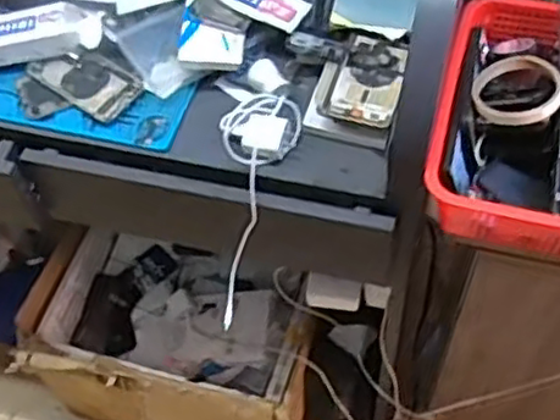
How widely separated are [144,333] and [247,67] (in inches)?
25.45

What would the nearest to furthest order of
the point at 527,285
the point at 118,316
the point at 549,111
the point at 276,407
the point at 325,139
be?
the point at 549,111, the point at 325,139, the point at 527,285, the point at 276,407, the point at 118,316

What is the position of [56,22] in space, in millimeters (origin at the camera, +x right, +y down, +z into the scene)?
(-265, -222, 914)

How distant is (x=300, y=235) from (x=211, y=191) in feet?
0.361

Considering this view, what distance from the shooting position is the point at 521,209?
712mm

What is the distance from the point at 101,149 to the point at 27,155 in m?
0.096

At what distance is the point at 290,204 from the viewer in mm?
821

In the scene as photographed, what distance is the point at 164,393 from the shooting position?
3.873ft

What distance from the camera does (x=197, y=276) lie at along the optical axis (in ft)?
4.575

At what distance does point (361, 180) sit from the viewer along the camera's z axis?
2.678 feet

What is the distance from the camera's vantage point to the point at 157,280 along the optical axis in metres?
1.391

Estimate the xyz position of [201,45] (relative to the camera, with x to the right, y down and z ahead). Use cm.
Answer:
(-8.8, -18.5, 86.8)

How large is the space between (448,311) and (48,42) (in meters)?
0.997

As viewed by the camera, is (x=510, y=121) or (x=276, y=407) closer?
(x=510, y=121)

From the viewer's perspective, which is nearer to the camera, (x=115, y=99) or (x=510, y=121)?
(x=510, y=121)

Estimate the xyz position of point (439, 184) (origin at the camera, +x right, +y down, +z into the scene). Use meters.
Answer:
(0.151, -0.024, 0.726)

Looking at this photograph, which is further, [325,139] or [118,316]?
[118,316]

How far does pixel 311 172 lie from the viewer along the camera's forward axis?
2.696 feet

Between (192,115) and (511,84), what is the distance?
0.352 meters

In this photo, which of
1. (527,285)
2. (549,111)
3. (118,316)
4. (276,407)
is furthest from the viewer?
(118,316)

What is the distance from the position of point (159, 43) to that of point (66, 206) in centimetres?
23.7

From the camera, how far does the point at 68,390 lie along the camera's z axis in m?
1.455

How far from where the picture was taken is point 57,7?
92.6 centimetres
